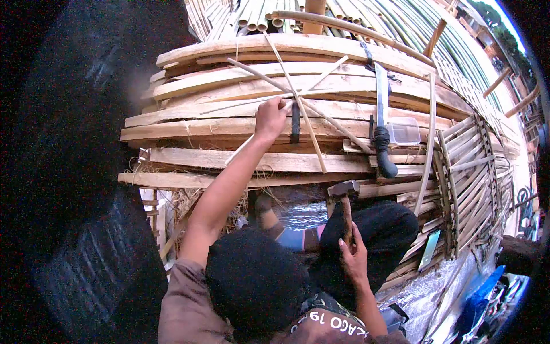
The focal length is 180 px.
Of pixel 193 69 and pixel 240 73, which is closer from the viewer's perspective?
pixel 240 73

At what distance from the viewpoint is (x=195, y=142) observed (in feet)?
1.58

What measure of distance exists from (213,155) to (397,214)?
55.5 centimetres

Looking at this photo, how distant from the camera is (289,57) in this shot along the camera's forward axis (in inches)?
18.06

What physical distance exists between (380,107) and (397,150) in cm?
13.7

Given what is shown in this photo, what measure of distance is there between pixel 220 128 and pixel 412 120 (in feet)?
1.86

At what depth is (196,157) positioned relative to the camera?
48.3 centimetres

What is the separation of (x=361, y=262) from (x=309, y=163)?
0.30 metres

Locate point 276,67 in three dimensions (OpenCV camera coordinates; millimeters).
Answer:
(-16, -315, 482)

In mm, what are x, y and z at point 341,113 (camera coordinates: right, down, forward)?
(168, -153, 454)

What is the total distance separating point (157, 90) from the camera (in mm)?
452

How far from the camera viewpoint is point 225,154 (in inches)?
19.26

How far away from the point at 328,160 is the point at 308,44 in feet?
1.25

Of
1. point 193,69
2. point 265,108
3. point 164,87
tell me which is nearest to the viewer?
point 265,108

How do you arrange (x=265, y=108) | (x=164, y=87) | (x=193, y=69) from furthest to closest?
1. (x=193, y=69)
2. (x=164, y=87)
3. (x=265, y=108)

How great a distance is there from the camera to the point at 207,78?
0.46 m

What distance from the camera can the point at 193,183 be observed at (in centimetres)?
49.7

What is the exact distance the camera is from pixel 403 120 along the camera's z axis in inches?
16.22

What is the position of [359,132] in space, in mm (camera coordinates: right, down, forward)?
(220, -104, 455)

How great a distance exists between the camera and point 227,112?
46.1 cm

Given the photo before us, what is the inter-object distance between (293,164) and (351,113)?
21.9cm
